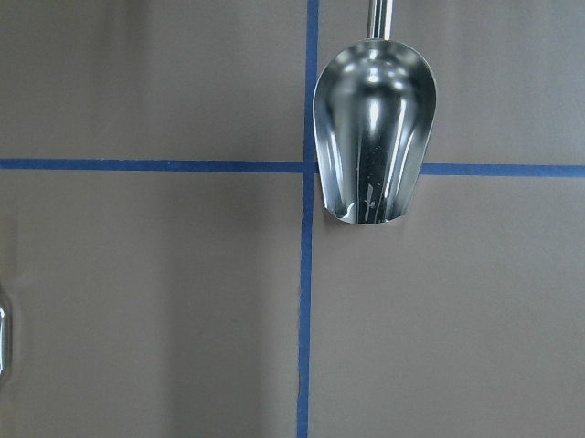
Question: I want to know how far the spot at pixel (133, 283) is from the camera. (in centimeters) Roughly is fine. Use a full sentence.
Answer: The distance between the camera and the spot at pixel (133, 283) comes out to 38 cm.

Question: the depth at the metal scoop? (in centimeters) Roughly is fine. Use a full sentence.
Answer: The range from the camera to the metal scoop is 34 cm.

